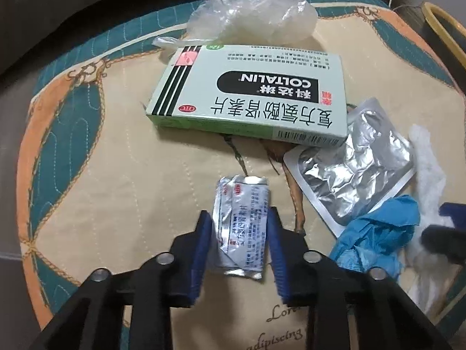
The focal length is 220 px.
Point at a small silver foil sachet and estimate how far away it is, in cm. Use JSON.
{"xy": [241, 230], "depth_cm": 11.6}
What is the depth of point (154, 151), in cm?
14.2
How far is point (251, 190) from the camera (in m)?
0.123
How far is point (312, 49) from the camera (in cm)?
17.8
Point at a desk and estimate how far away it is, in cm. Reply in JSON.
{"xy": [124, 183], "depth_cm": 13.3}
